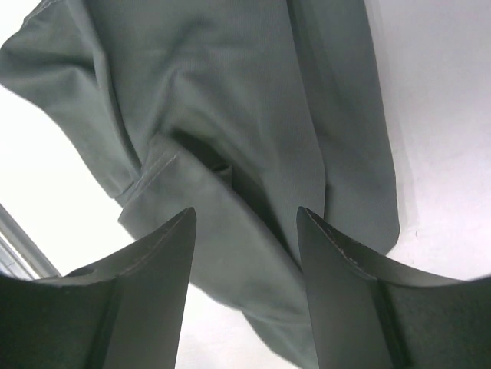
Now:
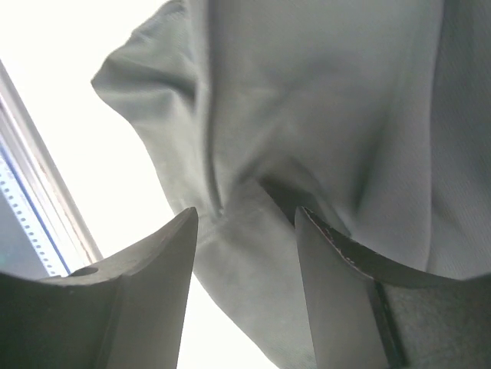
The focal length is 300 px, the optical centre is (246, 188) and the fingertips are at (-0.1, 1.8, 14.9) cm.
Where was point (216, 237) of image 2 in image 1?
[142, 191]
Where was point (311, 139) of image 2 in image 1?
[203, 90]
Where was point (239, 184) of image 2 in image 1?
[150, 138]
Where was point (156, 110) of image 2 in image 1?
[65, 91]
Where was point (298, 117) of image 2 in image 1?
[188, 72]
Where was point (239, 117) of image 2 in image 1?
[137, 79]
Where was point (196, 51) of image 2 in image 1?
[81, 23]
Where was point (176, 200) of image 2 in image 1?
[104, 177]
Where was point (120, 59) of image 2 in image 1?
[18, 47]
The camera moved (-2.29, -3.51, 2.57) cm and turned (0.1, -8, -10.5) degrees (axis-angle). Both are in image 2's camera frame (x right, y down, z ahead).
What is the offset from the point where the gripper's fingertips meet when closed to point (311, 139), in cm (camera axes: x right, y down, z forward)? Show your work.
Same point in image 1: (203, 90)
Lens distortion: small
With the camera's turn undone = (203, 90) rotated by (-0.1, 8, 10.5) degrees = (263, 89)
Parallax in y = 89 - 139 = -50 px
Pixels from centre = 89 - 188 = -99 px
Depth = (focal length * move down - pixels from centre * move ahead) / parallax = (300 * (-3.51) - (-99) * 2.57) / (-50) = (-1053 - (-254.43)) / (-50) = -798.57 / (-50) = 16.0 cm
Right of the camera = (x - centre x) * depth / focal length = (311 - 246) * 16.0 / 300 = 3.5 cm
Down from the camera = (y - centre y) * depth / focal length = (139 - 188) * 16.0 / 300 = -2.6 cm
Offset = (right, down, depth) - fingertips = (3.5, -2.6, 16.0) - (-0.1, 1.8, 14.9) = (3.6, -4.4, 1.1) cm
Between the fingers? no
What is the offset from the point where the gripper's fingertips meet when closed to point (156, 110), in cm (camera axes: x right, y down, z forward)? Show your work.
Same point in image 1: (65, 91)
Lens distortion: small
With the camera's turn undone = (65, 91) rotated by (-0.1, 8, 10.5) degrees = (137, 72)
Parallax in y = 72 - 110 = -38 px
Pixels from centre = 72 - 188 = -116 px
Depth = (focal length * move down - pixels from centre * move ahead) / parallax = (300 * (-3.51) - (-116) * 2.57) / (-38) = (-1053 - (-298.12)) / (-38) = -754.88 / (-38) = 19.9 cm
Right of the camera = (x - centre x) * depth / focal length = (156 - 246) * 19.9 / 300 = -6.0 cm
Down from the camera = (y - centre y) * depth / focal length = (110 - 188) * 19.9 / 300 = -5.2 cm
Offset = (right, down, depth) - fingertips = (-6.0, -5.2, 19.9) - (-0.1, 1.8, 14.9) = (-5.9, -7.0, 5.0) cm
Between the fingers? no
